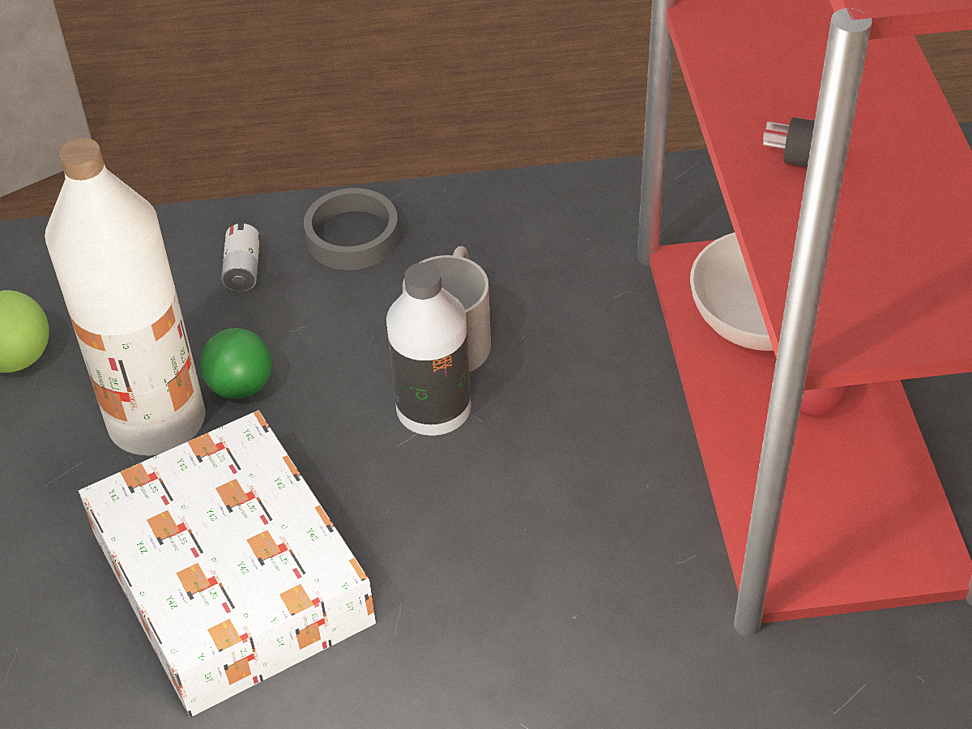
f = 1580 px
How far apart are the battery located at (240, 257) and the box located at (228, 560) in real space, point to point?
around 1.2 ft
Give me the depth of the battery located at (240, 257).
around 4.9 ft
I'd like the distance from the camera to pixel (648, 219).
around 4.9 ft
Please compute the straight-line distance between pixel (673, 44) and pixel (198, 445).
around 1.7 ft
